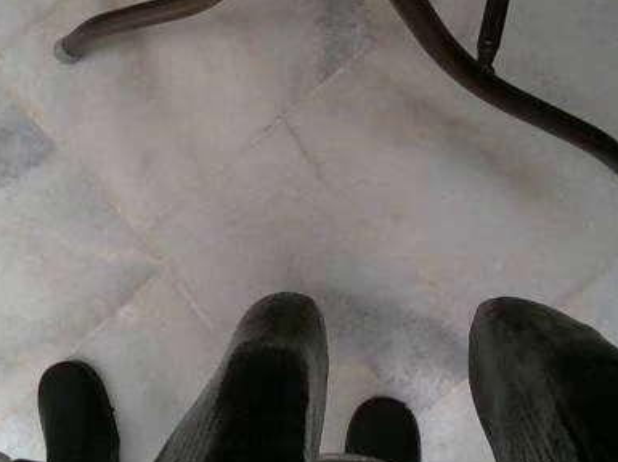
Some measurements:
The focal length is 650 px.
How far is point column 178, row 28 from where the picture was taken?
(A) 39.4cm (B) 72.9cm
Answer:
B
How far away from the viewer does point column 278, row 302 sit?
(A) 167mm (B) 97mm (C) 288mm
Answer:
B
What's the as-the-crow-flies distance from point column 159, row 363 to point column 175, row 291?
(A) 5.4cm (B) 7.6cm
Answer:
B
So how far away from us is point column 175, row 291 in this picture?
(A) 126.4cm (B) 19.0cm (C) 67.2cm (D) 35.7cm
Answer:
C
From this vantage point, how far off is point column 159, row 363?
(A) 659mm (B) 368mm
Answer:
A
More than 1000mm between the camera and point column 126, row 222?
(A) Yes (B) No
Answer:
B
